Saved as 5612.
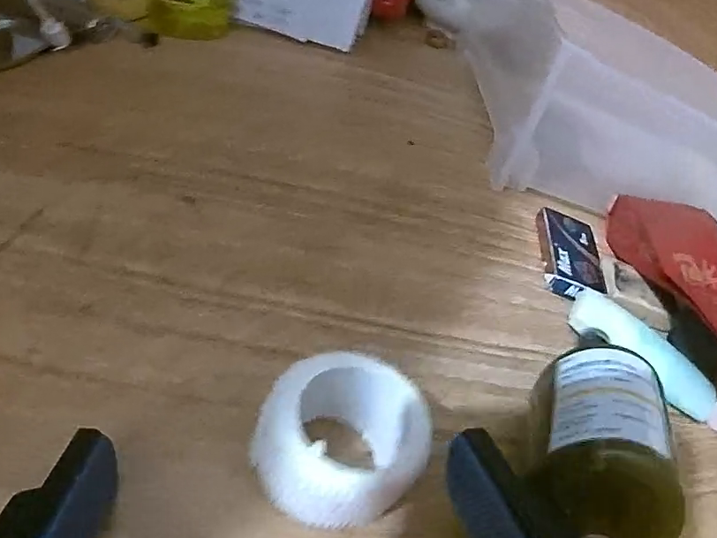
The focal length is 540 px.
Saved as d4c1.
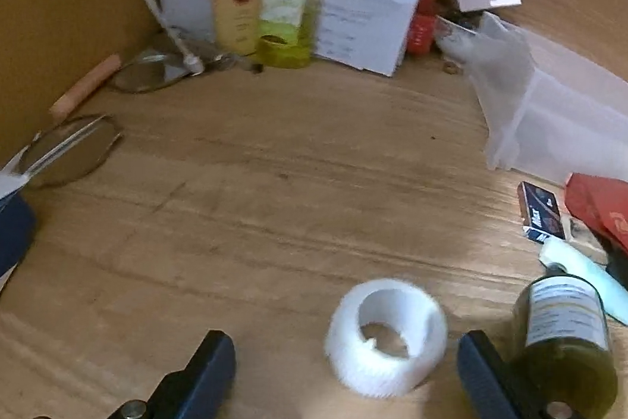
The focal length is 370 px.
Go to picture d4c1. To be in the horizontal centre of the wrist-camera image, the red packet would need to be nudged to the left.
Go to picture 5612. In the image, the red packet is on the right.
